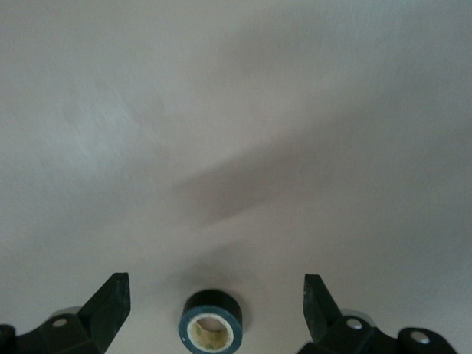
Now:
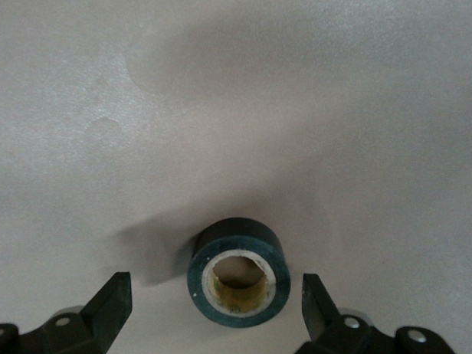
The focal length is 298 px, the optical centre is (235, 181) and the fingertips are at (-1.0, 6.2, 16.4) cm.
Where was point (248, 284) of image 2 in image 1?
[220, 331]
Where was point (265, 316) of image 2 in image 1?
[228, 352]
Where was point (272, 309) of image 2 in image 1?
[232, 348]
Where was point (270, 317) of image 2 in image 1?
[231, 353]
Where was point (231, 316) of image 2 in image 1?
[207, 352]
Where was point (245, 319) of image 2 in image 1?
out of view
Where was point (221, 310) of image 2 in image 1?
[201, 348]
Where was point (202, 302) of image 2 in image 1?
[187, 345]
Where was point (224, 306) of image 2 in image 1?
[203, 346]
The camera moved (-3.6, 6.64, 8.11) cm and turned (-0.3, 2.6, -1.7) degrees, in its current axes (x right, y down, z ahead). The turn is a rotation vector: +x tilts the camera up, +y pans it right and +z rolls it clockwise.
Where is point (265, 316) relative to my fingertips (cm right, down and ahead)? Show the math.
Match in image 1: (228, 352)
Lens distortion: small
With the camera's turn undone = (228, 352) rotated by (0.3, -2.6, 1.7) degrees = (209, 350)
Shift in x = 209 - 265 = -56 px
Pixels from centre = 209 - 235 = -26 px
Depth = (focal length * move right - pixels from centre * move ahead) / shift = (298 * (-3.6) - (-26) * 8.11) / (-56) = (-1072.8 - (-210.86)) / (-56) = -861.94 / (-56) = 15.4 cm
Right of the camera = (x - centre x) * depth / focal length = (265 - 235) * 15.4 / 298 = 1.6 cm
Down from the camera = (y - centre y) * depth / focal length = (316 - 181) * 15.4 / 298 = 7.0 cm
From the fingertips = (right, down, depth) - fingertips = (1.6, 7.0, 15.4) - (-1.0, 6.2, 16.4) = (2.6, 0.8, -1.0) cm
Would the fingertips close on that exact spot? maybe
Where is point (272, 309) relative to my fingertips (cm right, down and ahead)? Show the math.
Match in image 1: (232, 348)
Lens distortion: small
With the camera's turn undone = (232, 348) rotated by (0.3, -2.6, 1.7) degrees = (214, 346)
Shift in x = 214 - 272 = -58 px
Pixels from centre = 214 - 235 = -21 px
Depth = (focal length * move right - pixels from centre * move ahead) / shift = (298 * (-3.6) - (-21) * 8.11) / (-58) = (-1072.8 - (-170.31)) / (-58) = -902.49 / (-58) = 15.6 cm
Right of the camera = (x - centre x) * depth / focal length = (272 - 235) * 15.6 / 298 = 1.9 cm
Down from the camera = (y - centre y) * depth / focal length = (309 - 181) * 15.6 / 298 = 6.7 cm
From the fingertips = (right, down, depth) - fingertips = (1.9, 6.7, 15.6) - (-1.0, 6.2, 16.4) = (2.9, 0.5, -0.8) cm
Would the fingertips close on that exact spot? maybe
